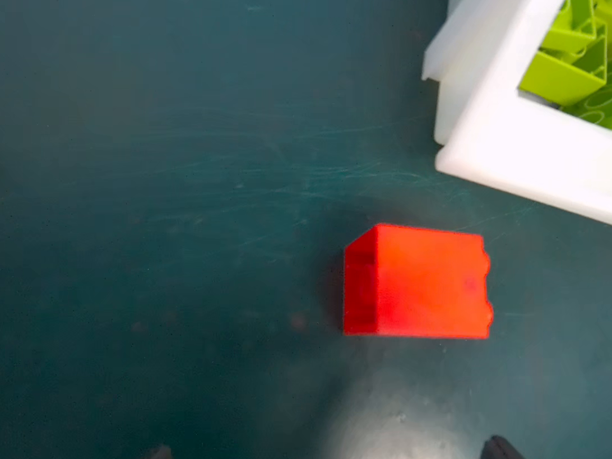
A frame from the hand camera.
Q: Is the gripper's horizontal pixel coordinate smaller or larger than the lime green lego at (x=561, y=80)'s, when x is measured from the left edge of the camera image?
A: smaller
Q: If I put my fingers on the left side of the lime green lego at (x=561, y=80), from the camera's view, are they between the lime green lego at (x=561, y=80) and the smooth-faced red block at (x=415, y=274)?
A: yes
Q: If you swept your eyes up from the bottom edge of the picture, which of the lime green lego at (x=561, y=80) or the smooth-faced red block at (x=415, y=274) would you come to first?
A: the smooth-faced red block
